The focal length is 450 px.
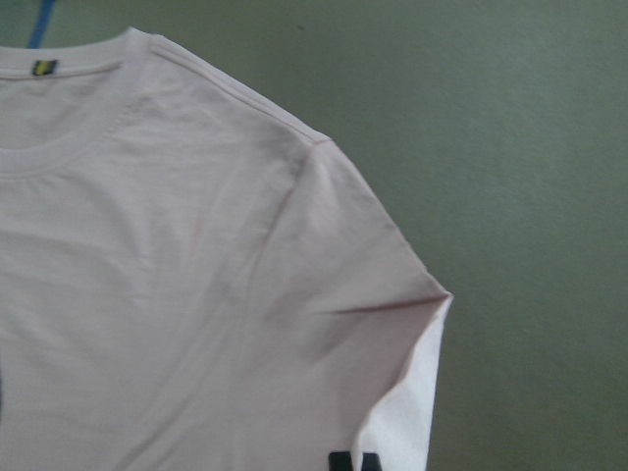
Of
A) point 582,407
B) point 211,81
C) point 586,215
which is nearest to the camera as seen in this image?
point 582,407

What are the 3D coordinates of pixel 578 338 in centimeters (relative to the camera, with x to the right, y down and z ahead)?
(12.1, 4.8, 20.8)

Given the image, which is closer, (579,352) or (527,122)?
(579,352)

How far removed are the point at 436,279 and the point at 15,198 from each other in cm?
25.4

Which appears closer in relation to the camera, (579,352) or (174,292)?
(579,352)

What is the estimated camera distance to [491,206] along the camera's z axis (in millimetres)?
231

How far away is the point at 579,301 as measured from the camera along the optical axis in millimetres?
212

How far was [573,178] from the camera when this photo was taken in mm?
228

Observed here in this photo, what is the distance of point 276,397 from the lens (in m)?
0.22

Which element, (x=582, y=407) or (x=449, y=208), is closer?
(x=582, y=407)

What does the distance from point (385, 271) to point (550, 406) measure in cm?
9.5

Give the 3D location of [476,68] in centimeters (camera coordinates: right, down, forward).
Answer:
(9.1, -9.3, 25.5)

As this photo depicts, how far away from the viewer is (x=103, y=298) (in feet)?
0.82

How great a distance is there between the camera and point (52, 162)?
0.28 m

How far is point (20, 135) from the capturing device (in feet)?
0.96

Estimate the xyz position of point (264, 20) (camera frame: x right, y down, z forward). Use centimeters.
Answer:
(-3.2, -13.6, 28.7)

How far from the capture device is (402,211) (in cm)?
23.8

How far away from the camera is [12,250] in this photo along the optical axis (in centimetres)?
26.8

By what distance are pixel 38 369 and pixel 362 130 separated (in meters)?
0.22

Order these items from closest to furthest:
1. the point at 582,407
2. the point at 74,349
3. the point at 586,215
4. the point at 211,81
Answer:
the point at 582,407
the point at 586,215
the point at 74,349
the point at 211,81

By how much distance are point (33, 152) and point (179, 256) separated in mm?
126

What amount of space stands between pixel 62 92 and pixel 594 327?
1.098 feet

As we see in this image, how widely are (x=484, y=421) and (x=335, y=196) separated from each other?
130 mm
